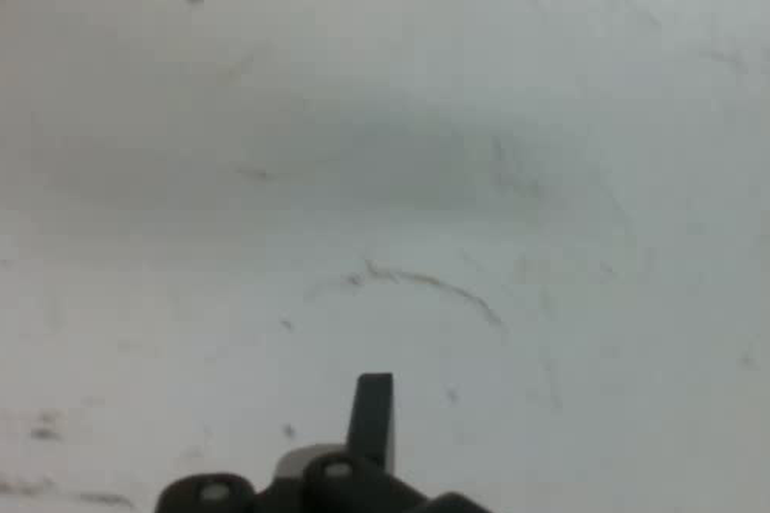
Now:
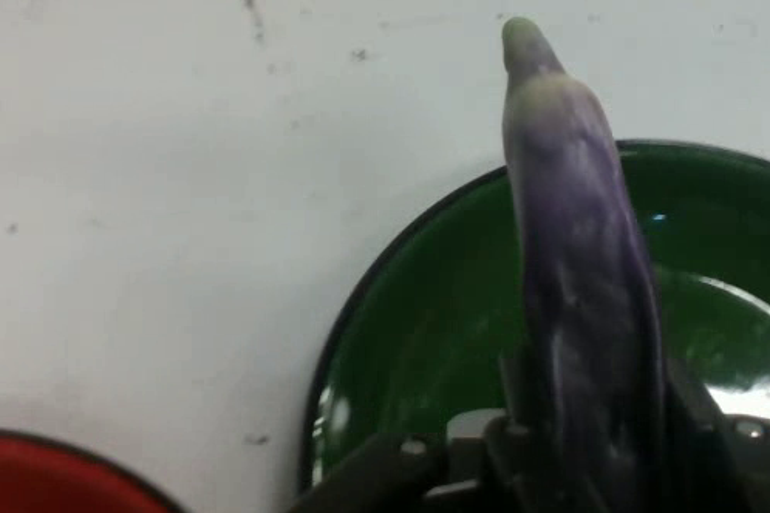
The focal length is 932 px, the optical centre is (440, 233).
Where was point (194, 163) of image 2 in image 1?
out of view
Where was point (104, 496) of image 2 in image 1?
out of view
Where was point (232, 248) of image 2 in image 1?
out of view
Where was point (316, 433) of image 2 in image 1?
out of view
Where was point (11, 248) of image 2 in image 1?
out of view
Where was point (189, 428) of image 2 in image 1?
out of view
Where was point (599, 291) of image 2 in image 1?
out of view
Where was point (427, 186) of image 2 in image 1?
out of view
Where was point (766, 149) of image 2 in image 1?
out of view
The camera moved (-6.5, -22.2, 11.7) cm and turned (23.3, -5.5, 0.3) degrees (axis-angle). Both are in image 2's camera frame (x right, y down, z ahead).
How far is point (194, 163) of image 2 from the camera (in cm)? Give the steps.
Match in image 1: out of view, so can't triangulate
Depth by eye ≈ 36.2 cm
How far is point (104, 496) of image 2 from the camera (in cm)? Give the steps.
Match in image 1: out of view, so can't triangulate
Depth by eye ≈ 27.6 cm
